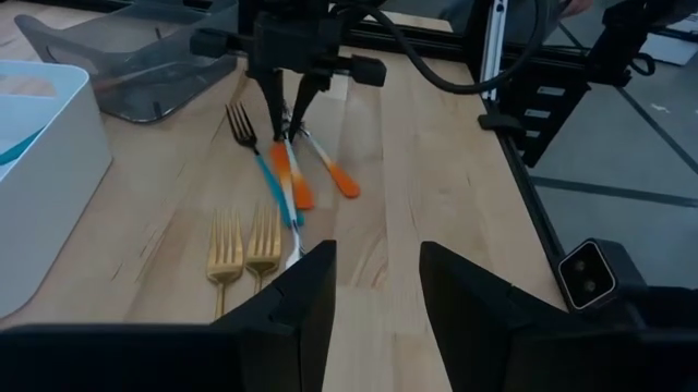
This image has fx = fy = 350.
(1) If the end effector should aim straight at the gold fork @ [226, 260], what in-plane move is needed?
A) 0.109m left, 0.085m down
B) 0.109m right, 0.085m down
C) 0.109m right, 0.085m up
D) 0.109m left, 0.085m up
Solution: A
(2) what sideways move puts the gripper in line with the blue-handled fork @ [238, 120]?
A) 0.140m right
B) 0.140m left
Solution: B
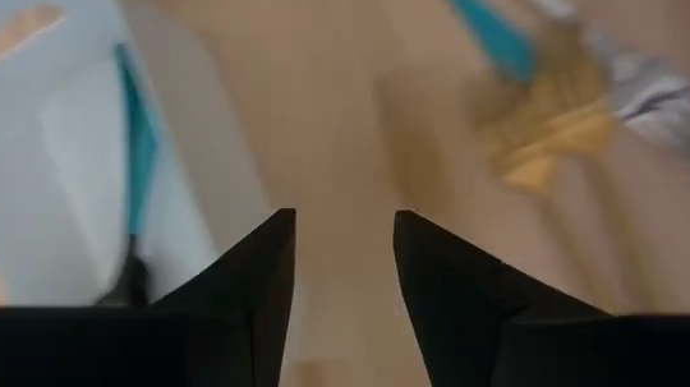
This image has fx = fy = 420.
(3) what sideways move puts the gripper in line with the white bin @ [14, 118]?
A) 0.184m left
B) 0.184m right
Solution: A
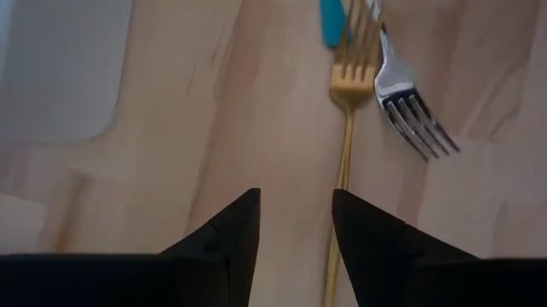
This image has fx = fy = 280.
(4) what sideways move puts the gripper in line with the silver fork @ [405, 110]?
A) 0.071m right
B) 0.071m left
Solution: A
